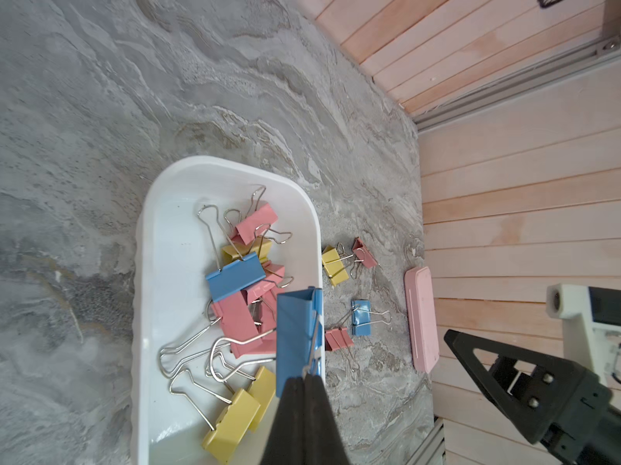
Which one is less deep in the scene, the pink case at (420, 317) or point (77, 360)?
point (77, 360)
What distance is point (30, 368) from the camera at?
6.1 in
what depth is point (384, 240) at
20.2 in
